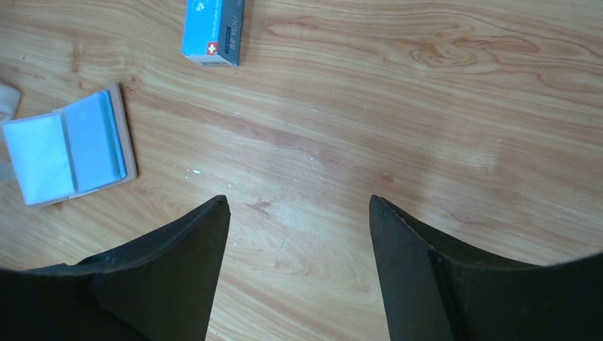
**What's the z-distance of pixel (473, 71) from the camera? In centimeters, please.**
roughly 22 cm

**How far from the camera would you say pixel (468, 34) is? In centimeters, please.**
roughly 22 cm

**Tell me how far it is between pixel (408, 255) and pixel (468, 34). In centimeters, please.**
roughly 20 cm

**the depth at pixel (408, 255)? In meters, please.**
roughly 0.10 m

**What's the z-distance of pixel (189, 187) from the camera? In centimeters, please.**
roughly 30 cm

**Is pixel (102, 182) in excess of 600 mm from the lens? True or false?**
false

